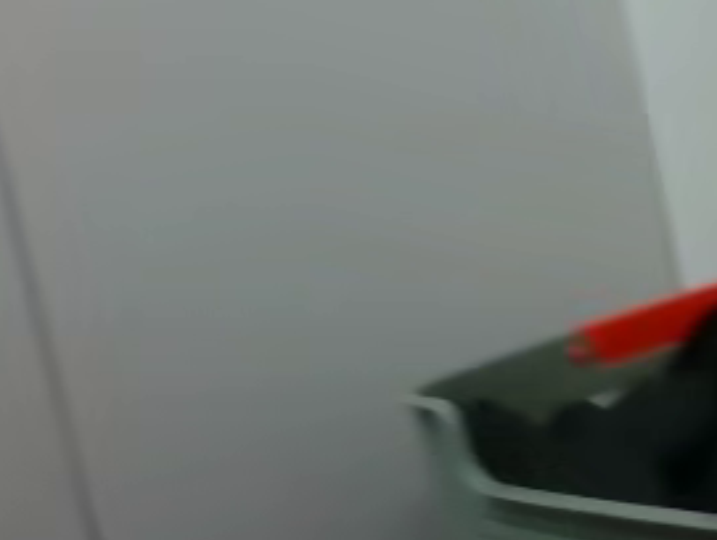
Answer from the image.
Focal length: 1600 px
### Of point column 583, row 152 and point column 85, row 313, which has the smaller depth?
Point column 85, row 313

